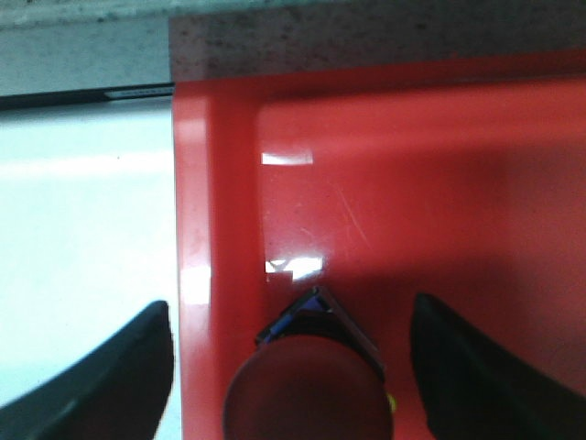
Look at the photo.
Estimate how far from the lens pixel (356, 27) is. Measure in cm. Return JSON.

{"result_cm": 10.7}

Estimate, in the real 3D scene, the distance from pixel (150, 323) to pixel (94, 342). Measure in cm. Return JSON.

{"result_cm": 10.5}

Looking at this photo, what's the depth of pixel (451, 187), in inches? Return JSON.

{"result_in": 7.1}

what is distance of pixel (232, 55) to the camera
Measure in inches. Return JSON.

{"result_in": 5.0}

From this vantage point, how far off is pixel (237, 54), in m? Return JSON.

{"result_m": 0.126}

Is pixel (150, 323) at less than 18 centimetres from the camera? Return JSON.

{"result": true}

